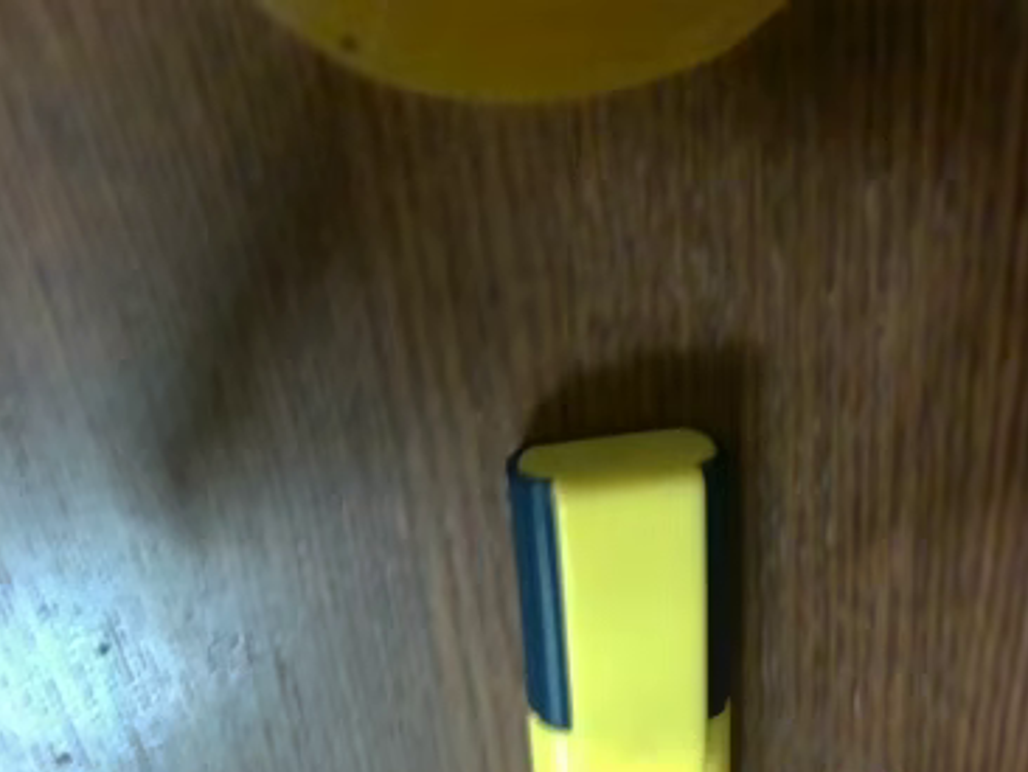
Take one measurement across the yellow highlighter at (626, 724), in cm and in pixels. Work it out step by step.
True size ≈ 2.4 cm
Endpoints: (532, 732), (731, 717)
Apparent size = √((731 − 532)² + (732 − 717)²) = 200 px
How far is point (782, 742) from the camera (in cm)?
12.6
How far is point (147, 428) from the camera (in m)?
0.112
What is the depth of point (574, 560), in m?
0.098
